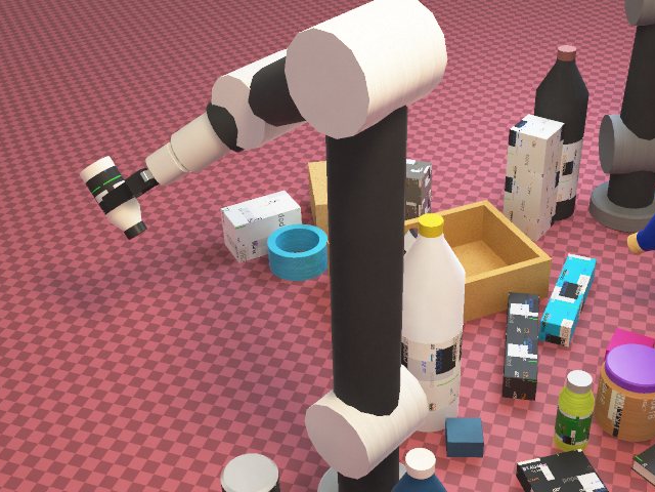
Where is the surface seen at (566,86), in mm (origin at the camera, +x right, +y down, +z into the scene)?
(398, -265, 1511)

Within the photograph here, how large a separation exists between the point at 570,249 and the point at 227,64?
1.13 m

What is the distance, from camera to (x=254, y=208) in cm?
157.7

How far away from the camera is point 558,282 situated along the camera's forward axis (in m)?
1.43

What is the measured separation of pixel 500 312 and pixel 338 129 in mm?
743

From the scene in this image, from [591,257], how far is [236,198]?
67.2 cm

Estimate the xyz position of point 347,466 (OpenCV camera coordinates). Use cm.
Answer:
(2.2, 24.5, 100.3)

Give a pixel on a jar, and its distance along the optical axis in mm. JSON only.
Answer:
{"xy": [634, 393], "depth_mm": 1147}

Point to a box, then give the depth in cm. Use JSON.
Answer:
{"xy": [567, 300], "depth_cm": 138.7}

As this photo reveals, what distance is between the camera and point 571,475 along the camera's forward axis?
111.8cm

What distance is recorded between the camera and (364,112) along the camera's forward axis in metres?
0.73

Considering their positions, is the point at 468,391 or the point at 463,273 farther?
the point at 468,391

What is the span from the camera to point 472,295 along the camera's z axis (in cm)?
139.0

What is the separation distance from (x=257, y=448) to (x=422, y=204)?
0.57 metres

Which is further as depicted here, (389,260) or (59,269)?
(59,269)

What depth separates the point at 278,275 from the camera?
60.32 inches

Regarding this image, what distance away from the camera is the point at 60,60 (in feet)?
7.88

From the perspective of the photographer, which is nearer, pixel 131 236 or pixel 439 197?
pixel 131 236

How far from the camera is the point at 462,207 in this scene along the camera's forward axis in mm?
1553
